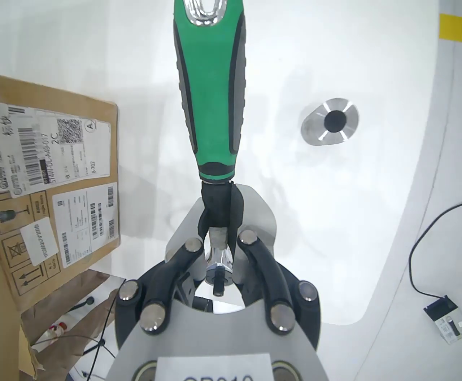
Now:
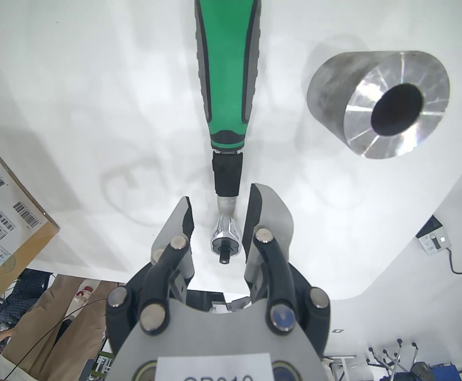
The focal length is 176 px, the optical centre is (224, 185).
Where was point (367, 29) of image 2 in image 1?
[328, 96]
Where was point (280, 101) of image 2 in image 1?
[286, 128]
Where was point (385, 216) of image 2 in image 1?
[364, 216]
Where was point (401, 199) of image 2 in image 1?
[373, 201]
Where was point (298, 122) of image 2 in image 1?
[296, 140]
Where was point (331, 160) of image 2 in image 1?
[317, 166]
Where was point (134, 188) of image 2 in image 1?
[188, 176]
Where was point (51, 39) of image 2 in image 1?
[177, 86]
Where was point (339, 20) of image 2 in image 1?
[315, 93]
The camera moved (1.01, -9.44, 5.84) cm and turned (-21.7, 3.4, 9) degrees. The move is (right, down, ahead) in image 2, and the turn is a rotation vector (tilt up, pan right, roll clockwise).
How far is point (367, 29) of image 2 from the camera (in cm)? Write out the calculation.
In image 1: (328, 96)
Lens distortion: too large to triangulate
Depth by eye ≈ 7.8 cm
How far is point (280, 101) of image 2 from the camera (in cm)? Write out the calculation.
In image 1: (286, 128)
Lens distortion: small
With the camera's turn undone = (286, 128) rotated by (21.7, -3.4, -9) degrees = (270, 30)
Shift in y = 30 - 101 = -71 px
Pixels from centre = 30 - 185 = -155 px
Depth = (focal length · move down - pixels from centre · move ahead) / shift = (176 · (-9.44) - (-155) · 5.84) / (-71) = (-1661.44 - (-905.2)) / (-71) = -756.24 / (-71) = 10.7 cm
